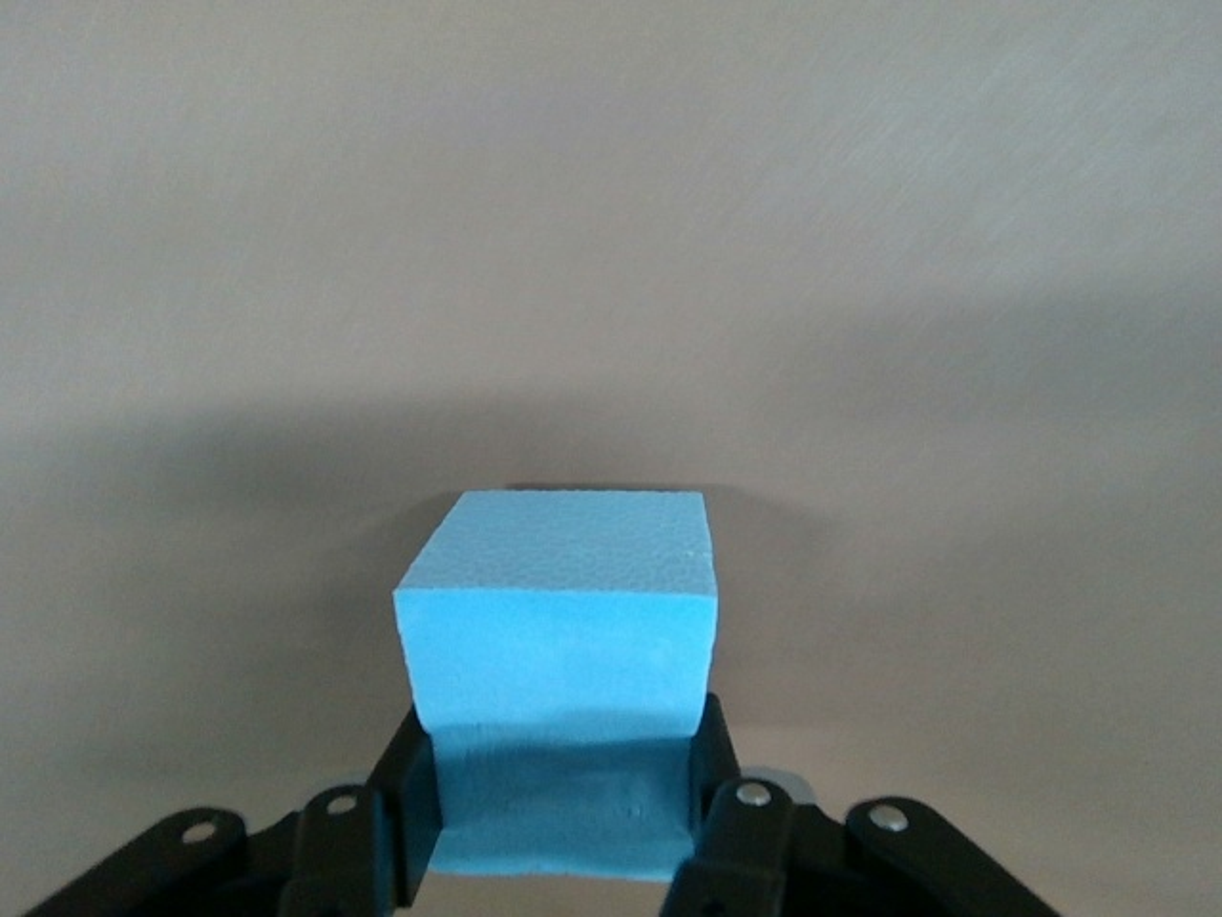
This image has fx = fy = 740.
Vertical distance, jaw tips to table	4.8 cm
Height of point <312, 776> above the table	0.0 cm
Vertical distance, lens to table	19.5 cm
